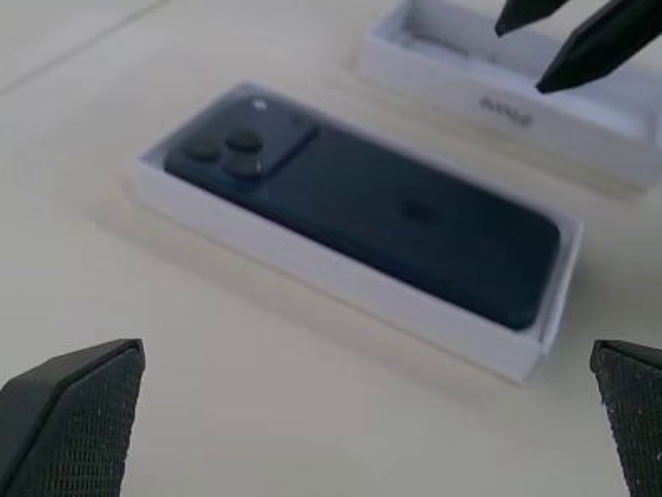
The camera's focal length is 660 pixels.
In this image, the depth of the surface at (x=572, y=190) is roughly 36cm.
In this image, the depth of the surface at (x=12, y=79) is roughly 32cm.
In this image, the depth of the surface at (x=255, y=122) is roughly 30cm.
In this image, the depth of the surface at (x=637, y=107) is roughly 43cm.
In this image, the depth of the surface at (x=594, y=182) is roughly 37cm.
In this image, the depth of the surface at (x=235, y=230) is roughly 26cm.
